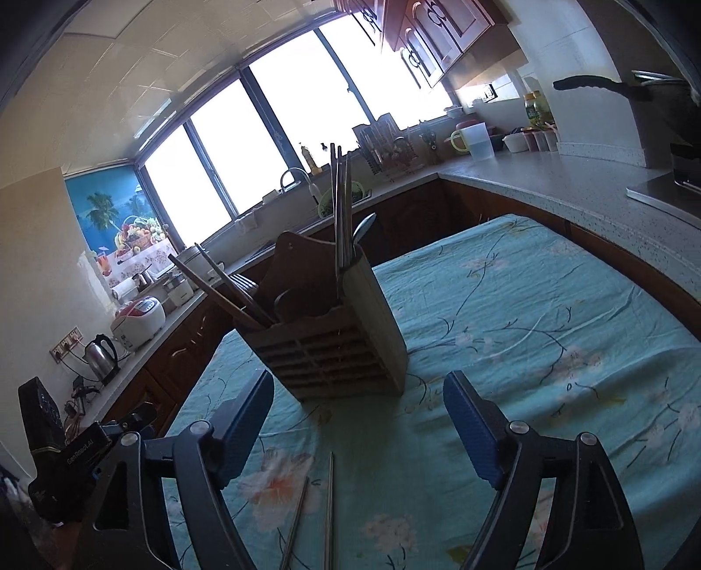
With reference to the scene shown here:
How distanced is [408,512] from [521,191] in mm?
531

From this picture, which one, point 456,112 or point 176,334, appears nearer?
point 176,334

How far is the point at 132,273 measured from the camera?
4.611 ft

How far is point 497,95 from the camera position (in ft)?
3.056

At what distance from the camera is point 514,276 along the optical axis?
304mm

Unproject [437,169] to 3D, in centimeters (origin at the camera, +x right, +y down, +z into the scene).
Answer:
(37.8, -60.9, 111.0)

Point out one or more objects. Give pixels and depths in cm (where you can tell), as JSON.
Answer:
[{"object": "floral tablecloth", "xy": [525, 316], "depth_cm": 24.2}, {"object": "wooden utensil holder", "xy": [332, 346], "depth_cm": 23.2}, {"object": "metal spoon", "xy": [363, 230]}]

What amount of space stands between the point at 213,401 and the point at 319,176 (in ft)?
5.026

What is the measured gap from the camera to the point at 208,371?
0.496m

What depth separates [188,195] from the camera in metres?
1.753

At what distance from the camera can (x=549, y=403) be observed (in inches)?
6.08

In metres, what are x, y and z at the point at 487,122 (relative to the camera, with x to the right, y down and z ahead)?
(0.777, -1.049, 1.195)

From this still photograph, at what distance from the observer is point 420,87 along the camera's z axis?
1278 mm

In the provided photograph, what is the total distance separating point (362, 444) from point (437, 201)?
112.6 centimetres

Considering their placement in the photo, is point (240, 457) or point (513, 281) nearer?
point (240, 457)

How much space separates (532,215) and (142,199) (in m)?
2.544

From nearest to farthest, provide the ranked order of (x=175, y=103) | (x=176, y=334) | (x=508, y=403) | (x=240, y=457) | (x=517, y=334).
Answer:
(x=240, y=457), (x=508, y=403), (x=517, y=334), (x=176, y=334), (x=175, y=103)

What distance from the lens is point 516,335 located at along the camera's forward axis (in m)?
0.229
